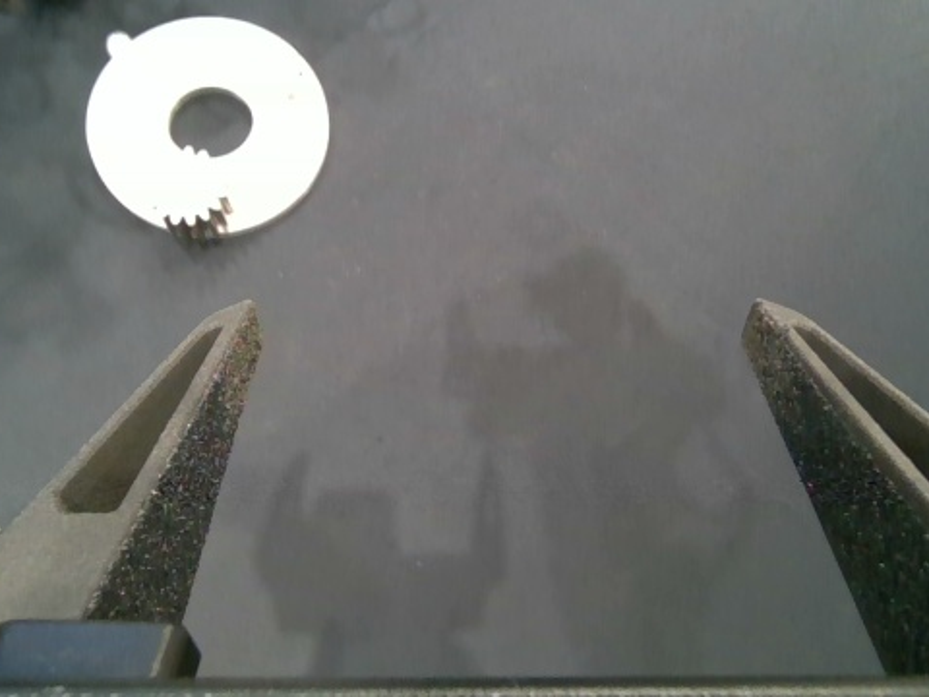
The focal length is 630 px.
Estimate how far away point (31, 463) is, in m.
0.330
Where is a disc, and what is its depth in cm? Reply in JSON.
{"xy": [281, 134], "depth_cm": 37.3}
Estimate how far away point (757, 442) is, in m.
0.378
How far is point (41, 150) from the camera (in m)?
0.364
